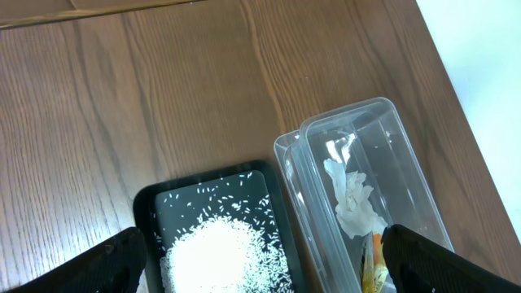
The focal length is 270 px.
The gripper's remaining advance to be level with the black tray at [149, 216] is 21 centimetres.
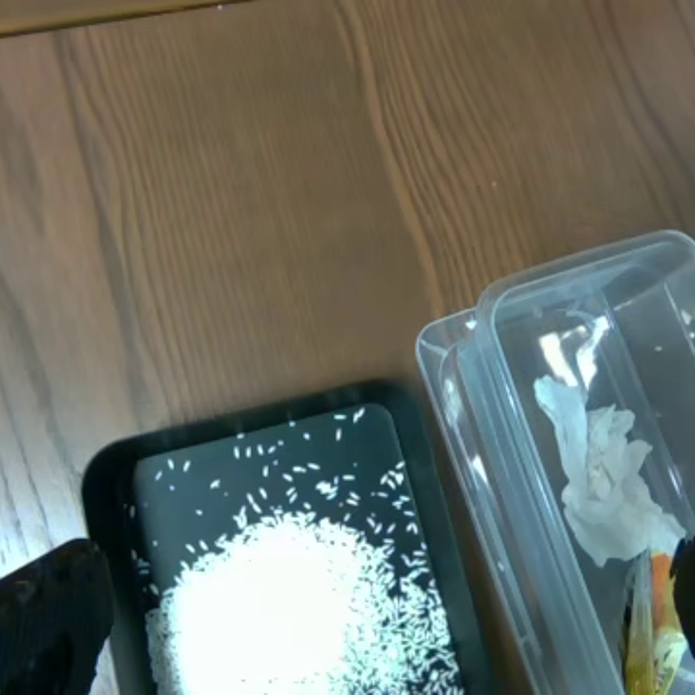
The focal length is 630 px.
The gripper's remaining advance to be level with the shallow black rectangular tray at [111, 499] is 21 centimetres.
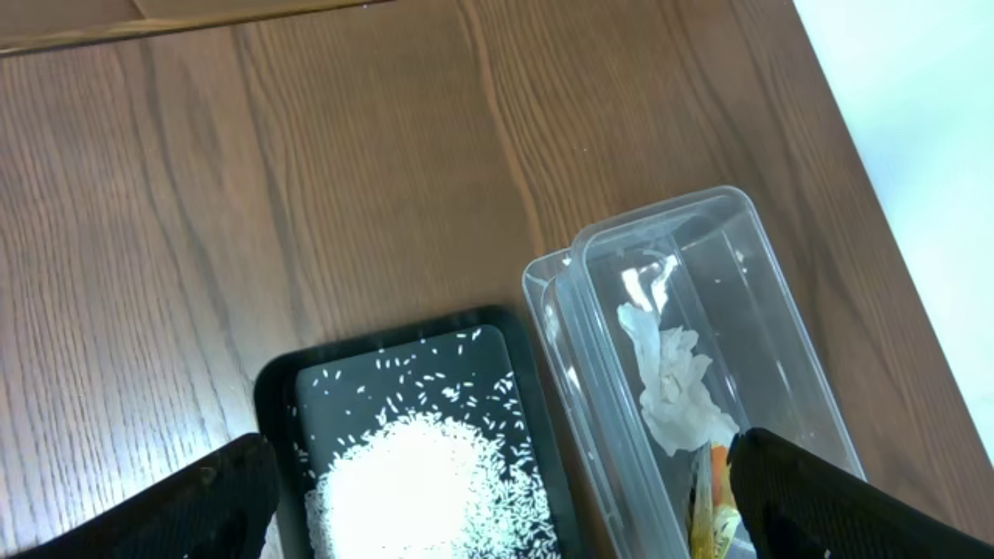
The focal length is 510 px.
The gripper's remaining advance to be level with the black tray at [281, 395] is 22 centimetres.
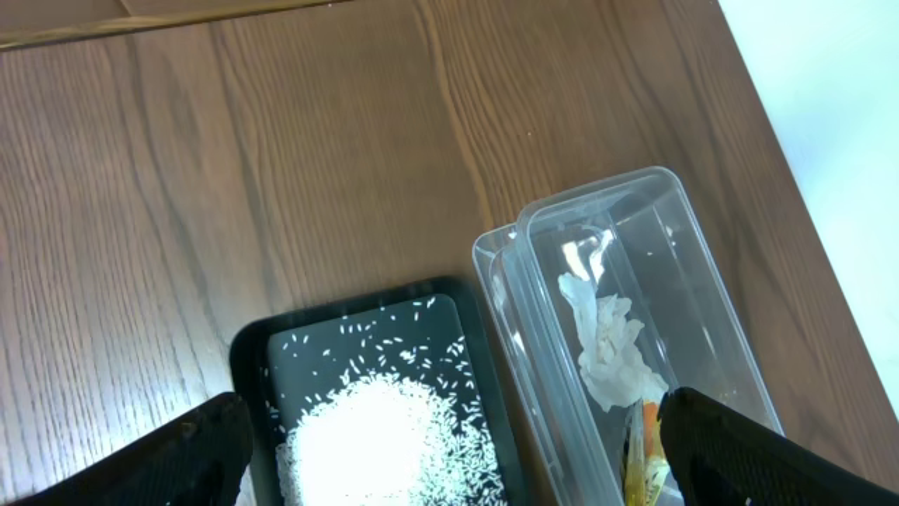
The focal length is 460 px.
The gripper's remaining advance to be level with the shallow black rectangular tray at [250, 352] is 22 centimetres.
